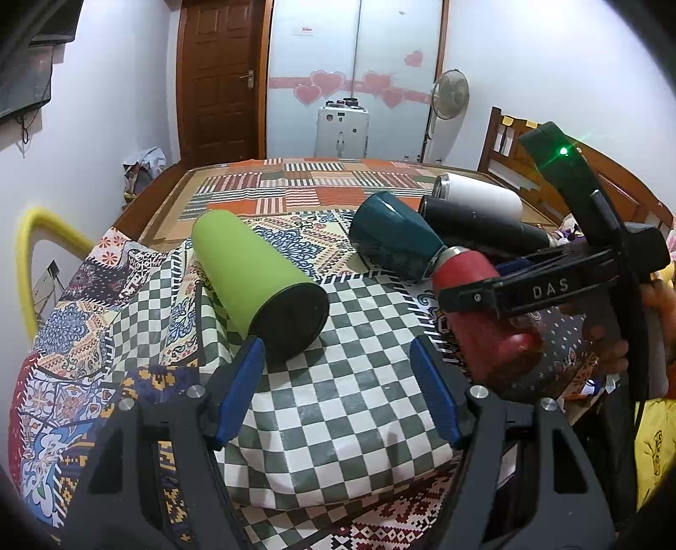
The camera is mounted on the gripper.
1. How far off is point (417, 435) from whoever took this picture?
Roughly 13.6 cm.
2. what is distance between point (417, 435) and point (276, 232)
Roughly 28.1 cm.
3. Ranking point (153, 134) and point (276, 232) by distance from the camera, which comes out farther?
Point (153, 134).
4. Say the depth of point (222, 139).
Roughly 222.1 cm.
5. How long would a straight line from point (530, 215) to point (222, 139) be?
Roughly 269.6 cm.
6. What's the depth of point (194, 308) in this frame?
Roughly 19.4 cm.
7. What is the direct line distance between point (194, 308) and point (526, 174)?
Roughly 173.0 cm.
8. the depth at point (526, 174)?
Roughly 119.5 cm.
